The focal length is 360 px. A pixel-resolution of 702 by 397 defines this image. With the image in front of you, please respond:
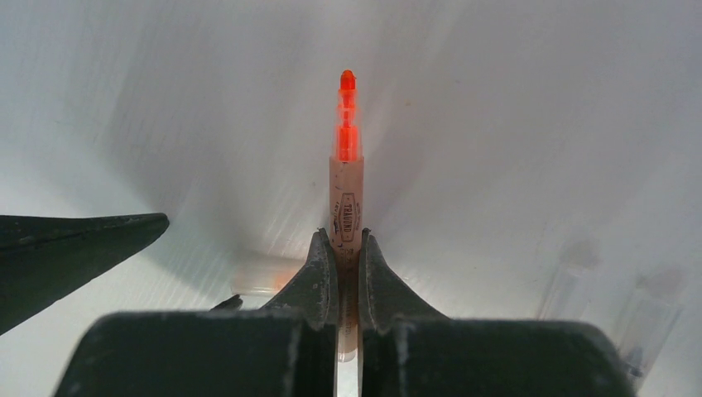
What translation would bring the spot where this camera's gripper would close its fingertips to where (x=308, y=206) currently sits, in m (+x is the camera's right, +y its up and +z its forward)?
(-0.018, 0.014, 0.003)

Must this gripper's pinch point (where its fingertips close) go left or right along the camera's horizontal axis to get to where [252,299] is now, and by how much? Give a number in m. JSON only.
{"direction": "left", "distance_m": 0.047}

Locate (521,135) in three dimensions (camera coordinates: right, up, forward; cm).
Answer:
(6.2, 2.4, 13.2)

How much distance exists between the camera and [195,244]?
16.6 centimetres

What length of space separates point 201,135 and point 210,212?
0.113 ft

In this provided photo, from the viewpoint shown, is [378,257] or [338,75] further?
[338,75]

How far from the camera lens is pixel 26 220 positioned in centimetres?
10.9

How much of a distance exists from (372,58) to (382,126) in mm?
26

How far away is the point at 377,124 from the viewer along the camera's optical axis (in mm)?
139

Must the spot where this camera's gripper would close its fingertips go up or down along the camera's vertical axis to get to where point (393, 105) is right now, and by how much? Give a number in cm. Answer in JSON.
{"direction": "up", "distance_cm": 5.2}

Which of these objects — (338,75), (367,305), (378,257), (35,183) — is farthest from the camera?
(35,183)

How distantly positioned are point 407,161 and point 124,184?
0.427 ft

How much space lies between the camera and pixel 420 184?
0.466ft

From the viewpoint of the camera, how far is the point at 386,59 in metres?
0.133

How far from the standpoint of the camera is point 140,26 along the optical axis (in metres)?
0.144

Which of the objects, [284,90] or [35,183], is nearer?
[284,90]

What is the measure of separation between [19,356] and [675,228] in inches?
12.98

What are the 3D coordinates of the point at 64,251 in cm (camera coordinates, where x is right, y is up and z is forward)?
(-9.7, -1.8, 11.8)

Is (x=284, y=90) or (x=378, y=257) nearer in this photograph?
(x=378, y=257)

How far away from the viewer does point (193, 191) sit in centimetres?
15.9

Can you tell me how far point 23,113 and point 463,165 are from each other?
0.198 metres

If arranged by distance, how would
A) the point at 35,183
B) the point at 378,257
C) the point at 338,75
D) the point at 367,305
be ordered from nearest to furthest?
the point at 367,305 → the point at 378,257 → the point at 338,75 → the point at 35,183

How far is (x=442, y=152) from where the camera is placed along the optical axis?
13.8 cm

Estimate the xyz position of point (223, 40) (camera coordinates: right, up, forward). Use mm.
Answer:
(-52, 62, 140)

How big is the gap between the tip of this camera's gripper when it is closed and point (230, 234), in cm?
5.6

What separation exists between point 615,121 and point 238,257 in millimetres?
161

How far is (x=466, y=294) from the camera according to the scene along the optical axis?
0.495 ft
